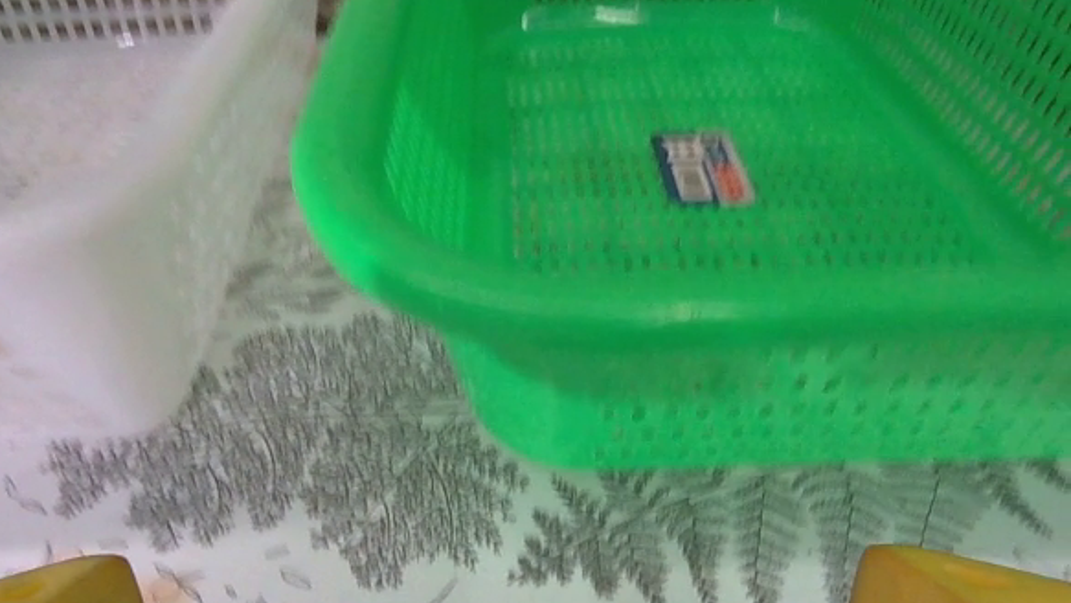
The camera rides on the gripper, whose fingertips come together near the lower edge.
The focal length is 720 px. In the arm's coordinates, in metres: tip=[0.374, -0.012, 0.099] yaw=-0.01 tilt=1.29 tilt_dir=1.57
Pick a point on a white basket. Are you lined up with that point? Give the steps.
White basket: pixel (63, 149)
Where the gripper would land, going straight down: below the image
Gap right in the image ≈ -0.203 m
Gap up in the image ≈ 0.260 m
Image right, in the arm's axes = (cos(yaw), sin(yaw)) = (cos(-0.01), sin(-0.01)) = (1.000, -0.010)
Image up, in the arm's axes = (-sin(yaw), cos(yaw)) = (0.010, 1.000)
Move = gap right × image right + gap up × image up = -0.203 × (1.000, -0.010) + 0.260 × (0.010, 1.000) = (-0.200, 0.262) m
New position = tip + move = (0.374, -0.012) + (-0.200, 0.262) = (0.174, 0.250) m
Length of the move = √((-0.200)² + 0.262²) = 0.330 m
Lined up (within 0.02 m)? 0.330 ≥ 0.02, so no
